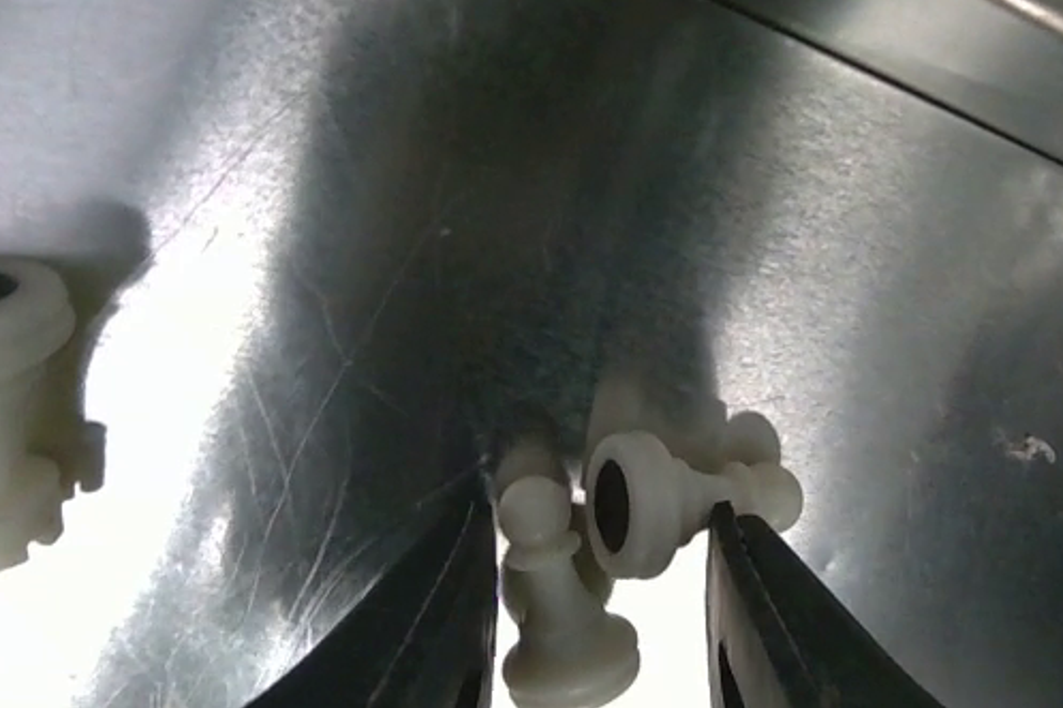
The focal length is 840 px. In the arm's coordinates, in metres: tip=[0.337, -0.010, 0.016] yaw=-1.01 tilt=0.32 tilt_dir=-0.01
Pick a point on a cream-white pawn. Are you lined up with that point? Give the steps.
Cream-white pawn: pixel (574, 659)
Where the gripper would land: (603, 558)
Offset right in the image: about -0.004 m
Offset up in the image: about -0.010 m
Image right, in the arm's axes = (cos(yaw), sin(yaw)) = (cos(-1.01), sin(-1.01)) = (0.532, -0.847)
Image up, in the arm's axes = (-sin(yaw), cos(yaw)) = (0.847, 0.532)
Move = offset right * image right + offset up * image up = -0.004 * (0.532, -0.847) + (-0.010) * (0.847, 0.532) = (-0.011, -0.002) m
Target = tip + move = (0.337, -0.010) + (-0.011, -0.002) = (0.326, -0.012) m
Distance to move = sqrt((-0.011)^2 + (-0.002)^2) = 0.011 m
Lined up (within 0.02 m)? 0.011 < 0.02, so yes
